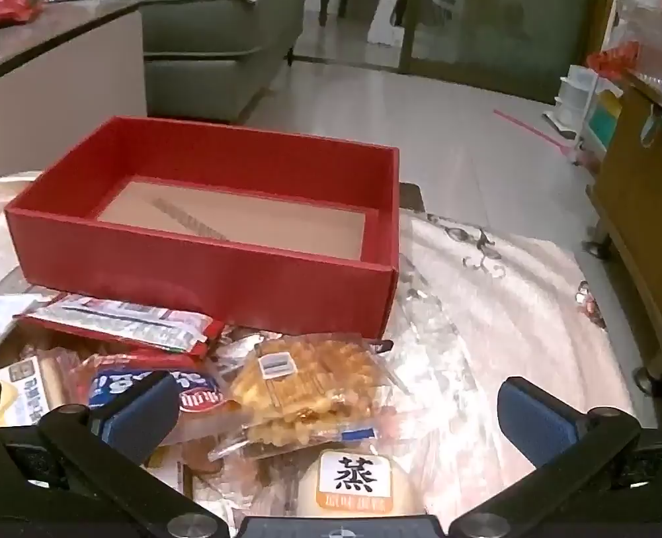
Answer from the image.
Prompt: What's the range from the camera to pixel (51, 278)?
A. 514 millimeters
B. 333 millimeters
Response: B

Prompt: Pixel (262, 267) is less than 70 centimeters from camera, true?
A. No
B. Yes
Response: B

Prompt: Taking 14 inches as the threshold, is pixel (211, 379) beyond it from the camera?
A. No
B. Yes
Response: A

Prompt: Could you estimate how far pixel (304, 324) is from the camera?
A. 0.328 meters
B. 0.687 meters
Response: A

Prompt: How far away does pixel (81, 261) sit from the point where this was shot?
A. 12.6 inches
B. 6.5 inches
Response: A

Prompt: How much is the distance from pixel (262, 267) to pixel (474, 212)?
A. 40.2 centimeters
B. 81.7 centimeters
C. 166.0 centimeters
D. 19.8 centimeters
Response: B

